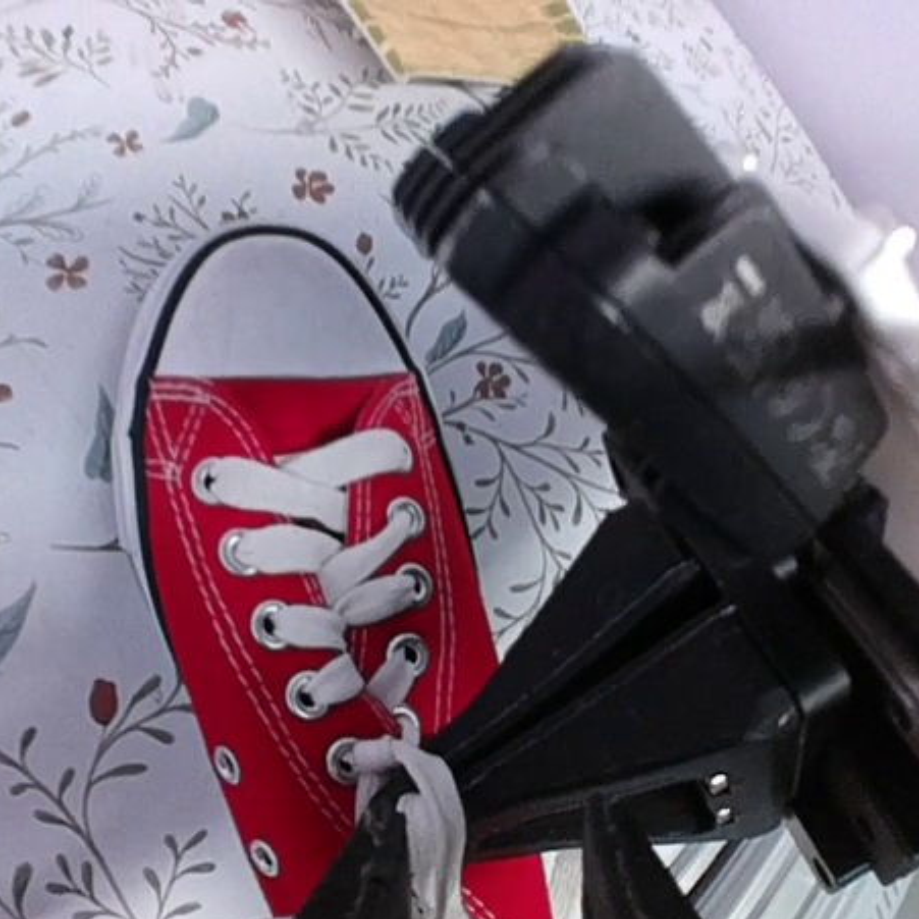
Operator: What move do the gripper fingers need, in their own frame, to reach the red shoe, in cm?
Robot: 4.2 centimetres left; 1.6 centimetres up; 5.8 centimetres forward
